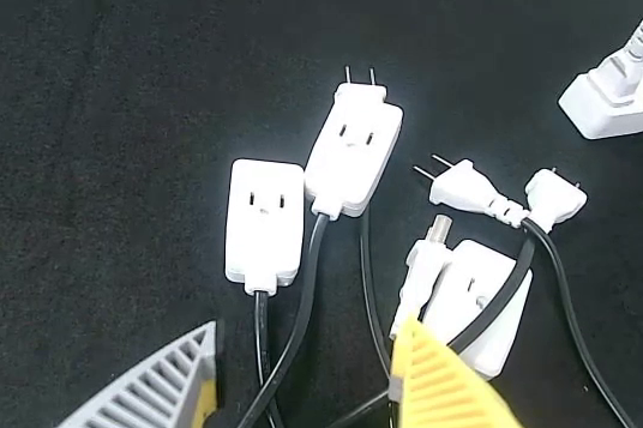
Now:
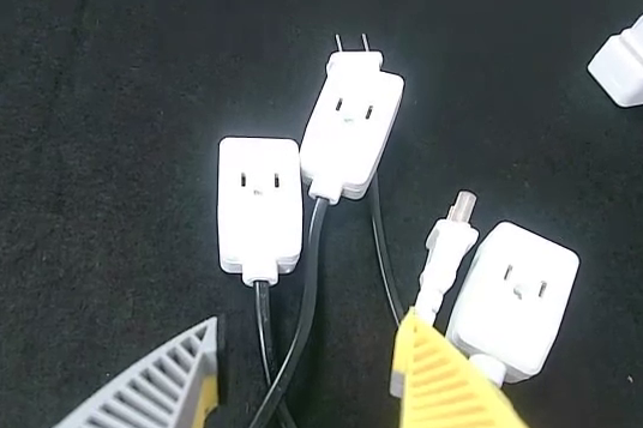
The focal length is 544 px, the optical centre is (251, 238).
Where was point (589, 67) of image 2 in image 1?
[560, 102]
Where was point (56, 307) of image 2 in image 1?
[67, 311]
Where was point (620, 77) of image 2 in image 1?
[587, 112]
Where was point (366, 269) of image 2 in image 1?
[350, 282]
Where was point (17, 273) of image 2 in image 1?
[31, 280]
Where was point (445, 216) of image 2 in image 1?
[424, 237]
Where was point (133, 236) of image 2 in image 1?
[138, 248]
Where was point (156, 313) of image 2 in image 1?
[158, 319]
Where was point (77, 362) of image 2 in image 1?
[85, 362]
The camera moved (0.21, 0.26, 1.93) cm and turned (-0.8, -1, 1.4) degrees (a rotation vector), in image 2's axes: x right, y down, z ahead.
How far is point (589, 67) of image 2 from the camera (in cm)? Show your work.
In image 1: (560, 102)
Lens distortion: small
Without the rotation = (560, 102) rotated by (0.8, 1, -1.4) degrees = (570, 85)
Parallax in x = 570 − 589 = -19 px
Pixels from centre = 570 − 251 = 319 px
Depth = (focal length × move right − pixels from centre × move ahead) / parallax = (544 × 0.21 − 319 × 1.93) / (-19) = (114.24 − 615.67) / (-19) = -501.43 / (-19) = 26.4 cm
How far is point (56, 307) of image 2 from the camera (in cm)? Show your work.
In image 1: (67, 311)
Lens distortion: small
Without the rotation = (67, 311) rotated by (0.8, 1, -1.4) degrees = (80, 307)
Parallax in x = 80 − 56 = 24 px
Pixels from centre = 80 − 251 = -171 px
Depth = (focal length × move right − pixels from centre × move ahead) / parallax = (544 × 0.21 − (-171) × 1.93) / 24 = (114.24 − (-330.03)) / 24 = 444.27 / 24 = 18.5 cm
